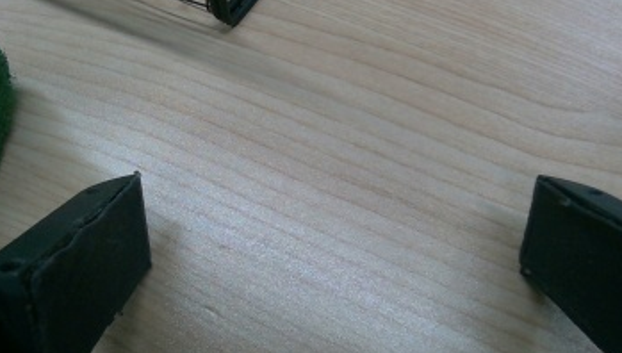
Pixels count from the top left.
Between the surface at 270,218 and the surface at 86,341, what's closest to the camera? surface at 86,341
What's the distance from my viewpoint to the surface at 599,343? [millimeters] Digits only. 69
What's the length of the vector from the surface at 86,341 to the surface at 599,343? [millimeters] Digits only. 87
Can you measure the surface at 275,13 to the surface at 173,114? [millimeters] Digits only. 51
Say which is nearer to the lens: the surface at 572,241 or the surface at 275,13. surface at 572,241
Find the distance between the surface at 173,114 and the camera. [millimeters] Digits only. 114
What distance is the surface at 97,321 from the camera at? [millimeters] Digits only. 66
